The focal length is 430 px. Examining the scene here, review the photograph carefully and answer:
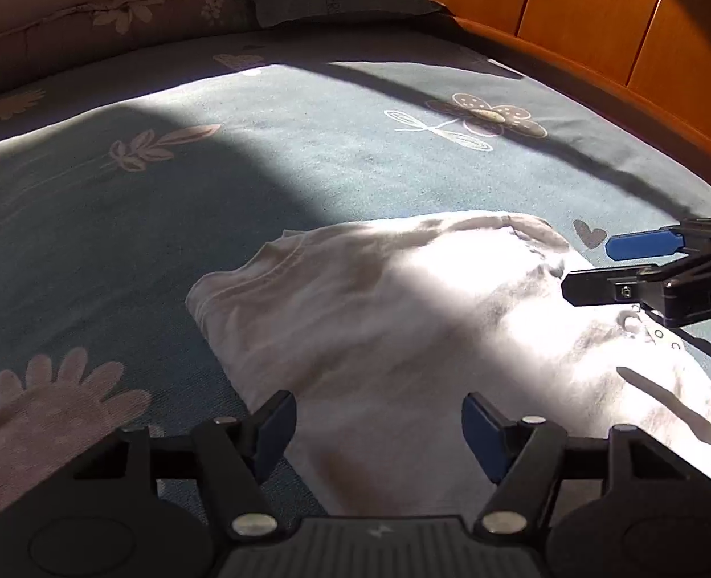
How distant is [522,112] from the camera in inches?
21.68

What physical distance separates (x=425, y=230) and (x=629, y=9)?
68.8 cm

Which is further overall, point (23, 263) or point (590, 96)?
point (590, 96)

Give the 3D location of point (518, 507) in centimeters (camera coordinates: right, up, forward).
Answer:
(2.7, -3.7, 6.3)

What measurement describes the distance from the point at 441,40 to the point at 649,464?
96.5cm

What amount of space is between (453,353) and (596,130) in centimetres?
56.2

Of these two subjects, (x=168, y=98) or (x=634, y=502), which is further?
(x=168, y=98)

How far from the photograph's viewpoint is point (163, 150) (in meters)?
0.36

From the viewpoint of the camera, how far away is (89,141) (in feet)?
1.21

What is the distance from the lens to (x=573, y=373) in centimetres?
20.9

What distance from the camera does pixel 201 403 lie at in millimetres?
197

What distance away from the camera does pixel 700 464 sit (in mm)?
176

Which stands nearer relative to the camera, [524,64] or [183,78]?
[183,78]

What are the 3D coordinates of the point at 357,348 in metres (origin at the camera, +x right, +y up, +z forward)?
(0.001, -0.029, 0.208)

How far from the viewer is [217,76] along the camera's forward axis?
20.36 inches

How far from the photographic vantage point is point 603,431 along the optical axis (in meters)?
0.19
